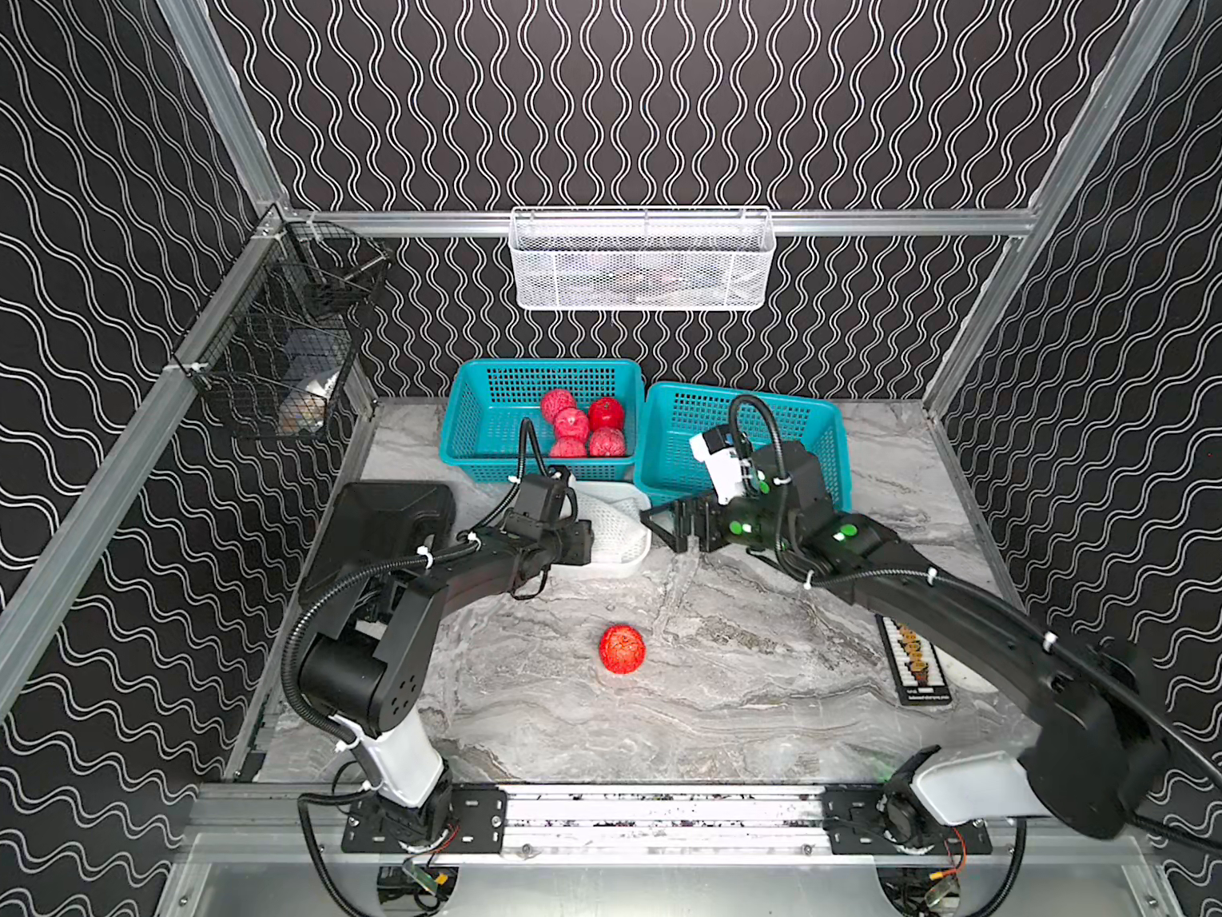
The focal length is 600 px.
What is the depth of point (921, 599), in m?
0.521
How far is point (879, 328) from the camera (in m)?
1.136
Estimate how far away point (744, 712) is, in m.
0.850
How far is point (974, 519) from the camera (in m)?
1.111
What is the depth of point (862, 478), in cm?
111.5
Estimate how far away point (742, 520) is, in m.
0.685
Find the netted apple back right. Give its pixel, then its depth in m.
(555, 402), 1.137 m
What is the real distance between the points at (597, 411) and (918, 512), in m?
0.608
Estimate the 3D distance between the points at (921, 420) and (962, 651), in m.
0.728
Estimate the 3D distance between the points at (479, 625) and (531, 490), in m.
0.291
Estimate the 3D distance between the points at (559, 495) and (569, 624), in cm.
25.6
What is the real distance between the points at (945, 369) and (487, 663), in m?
1.020
